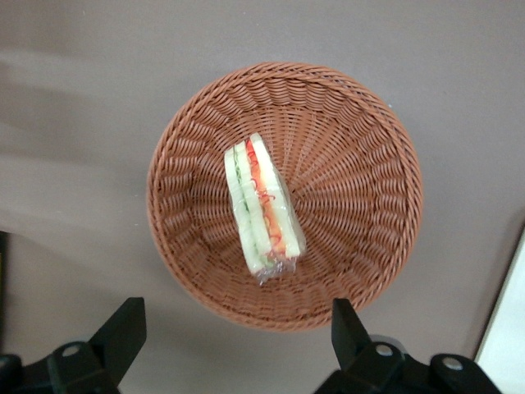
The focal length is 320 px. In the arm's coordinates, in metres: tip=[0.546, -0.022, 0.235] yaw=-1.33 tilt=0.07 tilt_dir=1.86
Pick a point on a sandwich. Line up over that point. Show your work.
Sandwich: pixel (262, 205)
Going straight down, the gripper lands at: (258, 238)
Error right in the image ≈ 0.003 m
Error up in the image ≈ 0.026 m
Image right, in the arm's axes = (cos(yaw), sin(yaw)) = (cos(-1.33), sin(-1.33)) = (0.238, -0.971)
Image up, in the arm's axes = (-sin(yaw), cos(yaw)) = (0.971, 0.238)
Move = error right · image right + error up · image up = 0.003 · (0.238, -0.971) + 0.026 · (0.971, 0.238) = (0.026, 0.003) m
New position = tip + move = (0.546, -0.022) + (0.026, 0.003) = (0.572, -0.019) m
Distance to move = √(0.026² + 0.003²) = 0.026 m
Lined up before moving (within 0.02 m)? 0.026 ≥ 0.02, so no
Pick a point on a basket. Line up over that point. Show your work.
Basket: pixel (361, 205)
Going straight down, the gripper lands at: (258, 238)
Error right in the image ≈ 0.112 m
Error up in the image ≈ 0.009 m
Image right, in the arm's axes = (cos(yaw), sin(yaw)) = (cos(-1.33), sin(-1.33)) = (0.238, -0.971)
Image up, in the arm's axes = (-sin(yaw), cos(yaw)) = (0.971, 0.238)
Move = error right · image right + error up · image up = 0.112 · (0.238, -0.971) + 0.009 · (0.971, 0.238) = (0.035, -0.107) m
New position = tip + move = (0.546, -0.022) + (0.035, -0.107) = (0.581, -0.129) m
Distance to move = √(0.035² + (-0.107)²) = 0.113 m
Lined up before moving (within 0.02 m)? 0.113 ≥ 0.02, so no
